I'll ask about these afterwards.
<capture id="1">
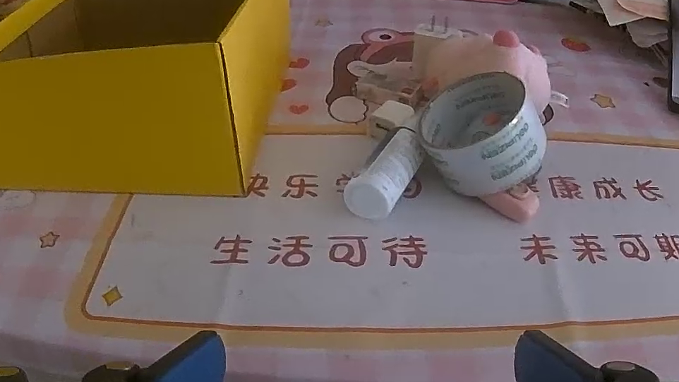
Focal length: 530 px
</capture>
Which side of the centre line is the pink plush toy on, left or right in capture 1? right
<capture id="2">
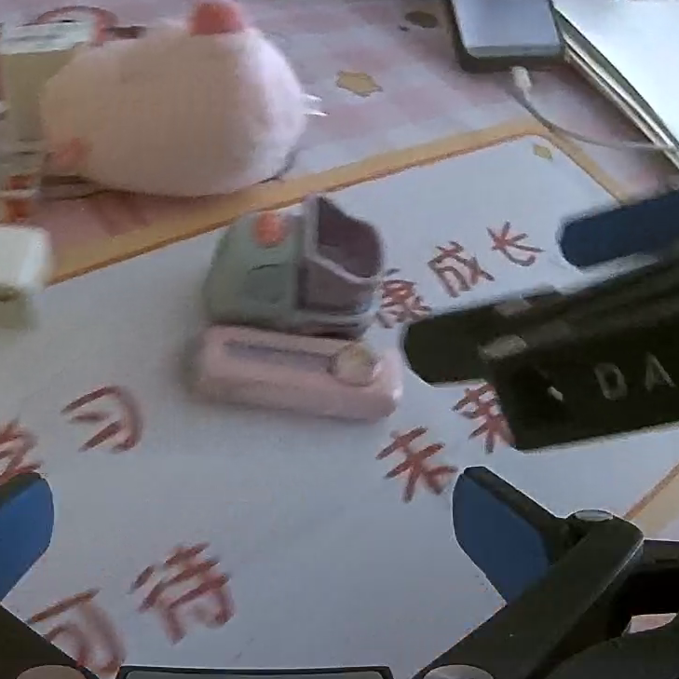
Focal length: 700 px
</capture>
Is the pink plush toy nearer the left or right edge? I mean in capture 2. left
